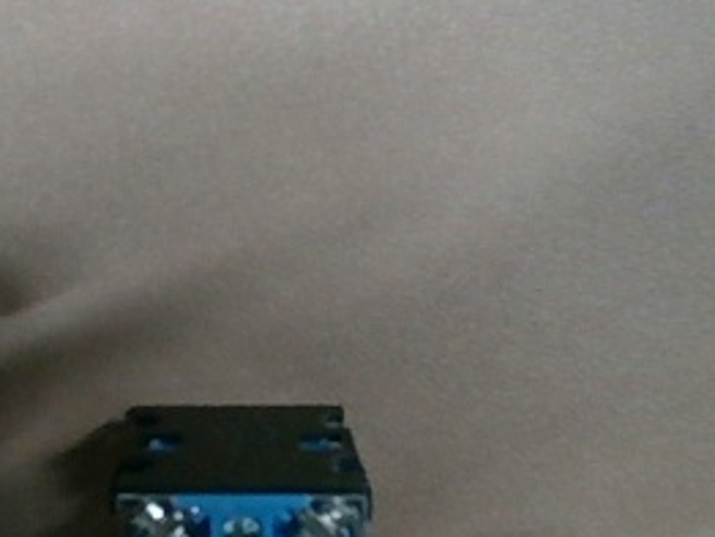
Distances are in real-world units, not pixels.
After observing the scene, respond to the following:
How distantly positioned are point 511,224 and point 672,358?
3.3cm

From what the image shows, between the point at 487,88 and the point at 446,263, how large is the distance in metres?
0.03

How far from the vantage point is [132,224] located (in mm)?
152

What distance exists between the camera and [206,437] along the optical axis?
15.2cm

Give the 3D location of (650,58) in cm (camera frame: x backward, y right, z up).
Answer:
(-15.4, 4.0, 3.0)

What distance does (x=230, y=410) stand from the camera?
0.16m

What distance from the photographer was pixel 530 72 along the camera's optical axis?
153 mm

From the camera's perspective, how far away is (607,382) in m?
0.17

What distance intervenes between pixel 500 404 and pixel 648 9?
0.202 ft

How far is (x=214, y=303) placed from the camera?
0.516ft

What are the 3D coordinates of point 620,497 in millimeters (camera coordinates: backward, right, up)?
(-174, 40, -36)

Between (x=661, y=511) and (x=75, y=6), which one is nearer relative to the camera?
(x=75, y=6)

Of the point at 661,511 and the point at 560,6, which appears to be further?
the point at 661,511

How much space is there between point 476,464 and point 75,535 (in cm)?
6.4

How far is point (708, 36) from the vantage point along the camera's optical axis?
154 mm

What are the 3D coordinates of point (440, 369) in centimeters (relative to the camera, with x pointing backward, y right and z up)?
(-16.5, 1.2, -1.5)

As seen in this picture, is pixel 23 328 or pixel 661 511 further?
pixel 661 511

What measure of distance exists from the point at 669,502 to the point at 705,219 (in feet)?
0.15

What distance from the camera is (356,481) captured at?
0.14 metres

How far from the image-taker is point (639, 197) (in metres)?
0.16

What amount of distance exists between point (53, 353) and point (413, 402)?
0.06 m
